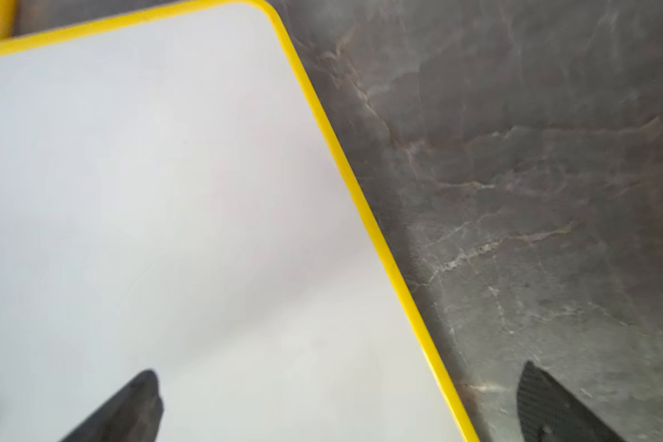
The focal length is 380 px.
<question>The whiteboard at x=88, y=231: nearer than 5 cm to the end effector's fingertips? Write 1 for yes and 0 for no.</question>
<answer>0</answer>
